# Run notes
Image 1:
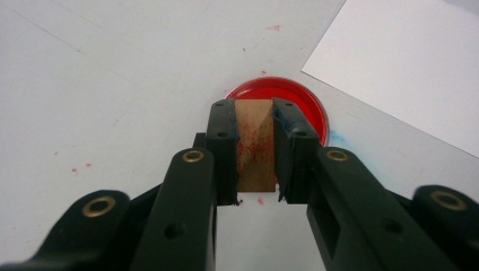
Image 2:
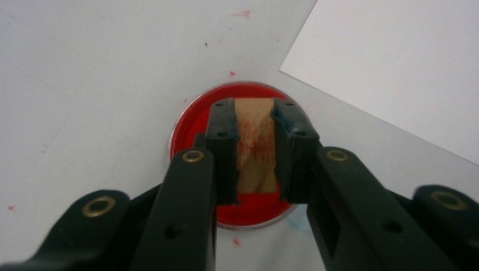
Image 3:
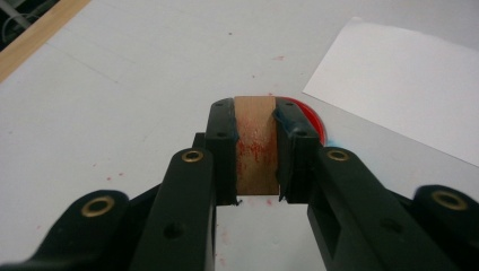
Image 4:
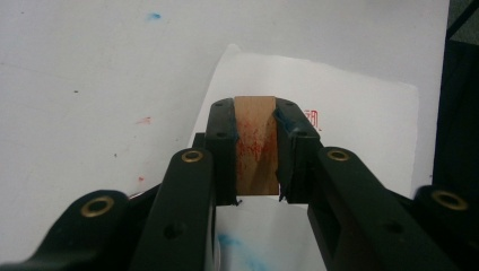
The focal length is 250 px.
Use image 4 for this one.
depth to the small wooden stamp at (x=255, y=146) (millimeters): 102
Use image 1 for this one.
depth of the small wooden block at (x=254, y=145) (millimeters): 106
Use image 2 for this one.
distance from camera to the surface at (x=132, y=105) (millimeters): 156
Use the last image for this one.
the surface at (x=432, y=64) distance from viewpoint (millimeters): 173
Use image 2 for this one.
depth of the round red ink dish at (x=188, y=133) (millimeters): 136
